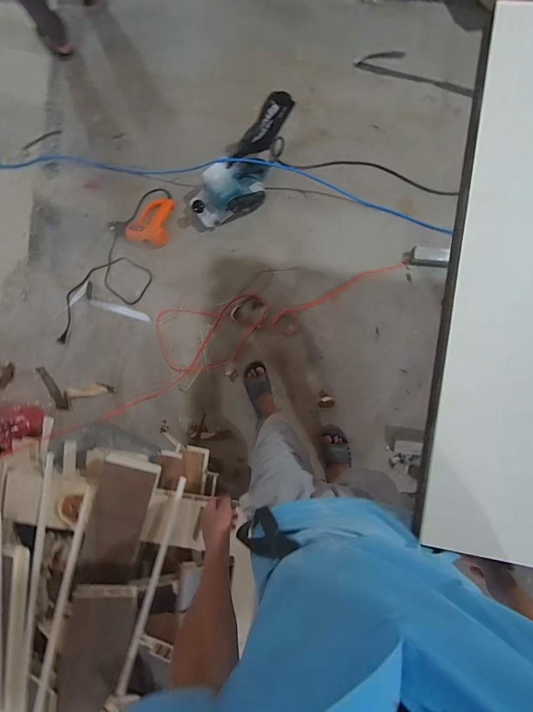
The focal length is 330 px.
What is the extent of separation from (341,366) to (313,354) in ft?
0.41

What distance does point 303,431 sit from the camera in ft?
4.49

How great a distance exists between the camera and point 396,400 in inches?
53.26

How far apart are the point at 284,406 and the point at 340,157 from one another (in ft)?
3.81

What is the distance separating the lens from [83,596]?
89.2cm

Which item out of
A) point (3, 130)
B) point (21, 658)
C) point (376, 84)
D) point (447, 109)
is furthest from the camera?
point (3, 130)

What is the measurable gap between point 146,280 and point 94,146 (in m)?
0.67

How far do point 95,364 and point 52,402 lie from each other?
24.1 centimetres

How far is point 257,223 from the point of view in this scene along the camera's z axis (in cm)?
144.7

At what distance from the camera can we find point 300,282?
1.40m

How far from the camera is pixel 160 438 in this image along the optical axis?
1.43 meters

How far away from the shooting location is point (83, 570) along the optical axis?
945mm

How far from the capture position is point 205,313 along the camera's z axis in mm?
1428

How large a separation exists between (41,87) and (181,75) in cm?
66.8

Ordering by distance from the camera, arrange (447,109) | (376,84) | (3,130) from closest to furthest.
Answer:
(447,109)
(376,84)
(3,130)

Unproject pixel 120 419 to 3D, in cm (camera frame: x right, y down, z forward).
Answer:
(-62.6, 27.3, 142.6)

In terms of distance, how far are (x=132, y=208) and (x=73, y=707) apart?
5.636 feet

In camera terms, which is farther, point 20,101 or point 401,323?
point 20,101

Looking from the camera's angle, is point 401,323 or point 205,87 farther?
point 205,87

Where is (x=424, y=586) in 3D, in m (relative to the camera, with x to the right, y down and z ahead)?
(0.150, 0.219, 0.317)

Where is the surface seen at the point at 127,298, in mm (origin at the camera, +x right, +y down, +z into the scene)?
(-612, -253, 1470)

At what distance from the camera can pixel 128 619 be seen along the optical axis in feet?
3.04
